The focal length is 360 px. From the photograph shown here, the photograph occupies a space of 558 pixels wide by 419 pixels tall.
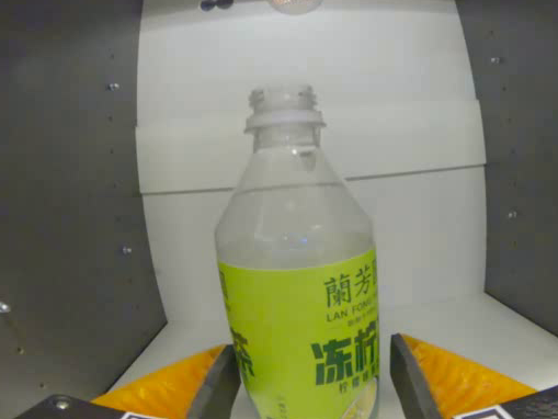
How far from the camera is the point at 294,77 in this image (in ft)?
1.080

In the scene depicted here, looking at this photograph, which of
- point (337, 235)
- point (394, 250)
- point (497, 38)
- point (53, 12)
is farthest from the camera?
point (394, 250)

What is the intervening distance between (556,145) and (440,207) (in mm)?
154

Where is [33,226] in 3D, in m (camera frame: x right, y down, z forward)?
(-0.161, 0.020, 0.190)

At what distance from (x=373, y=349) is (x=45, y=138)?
0.243 meters

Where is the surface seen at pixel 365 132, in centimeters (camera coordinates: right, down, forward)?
(8.7, -8.7, 33.5)

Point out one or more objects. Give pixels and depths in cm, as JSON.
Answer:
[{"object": "cabinet", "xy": [22, 176], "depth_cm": 18.0}, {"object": "uncapped green-label bottle", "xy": [298, 284], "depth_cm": 11.7}]

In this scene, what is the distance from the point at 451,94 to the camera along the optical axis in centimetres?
32.6

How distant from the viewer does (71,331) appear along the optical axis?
0.212 m

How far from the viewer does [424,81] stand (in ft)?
1.066

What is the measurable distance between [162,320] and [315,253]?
12.86 inches

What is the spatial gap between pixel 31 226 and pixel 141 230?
6.58 inches

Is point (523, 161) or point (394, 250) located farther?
point (394, 250)

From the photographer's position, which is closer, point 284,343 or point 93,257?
point 284,343

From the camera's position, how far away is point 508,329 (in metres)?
0.265

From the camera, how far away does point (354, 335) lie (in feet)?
0.409

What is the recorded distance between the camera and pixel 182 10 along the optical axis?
318 mm

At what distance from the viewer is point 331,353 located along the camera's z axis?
0.402 feet
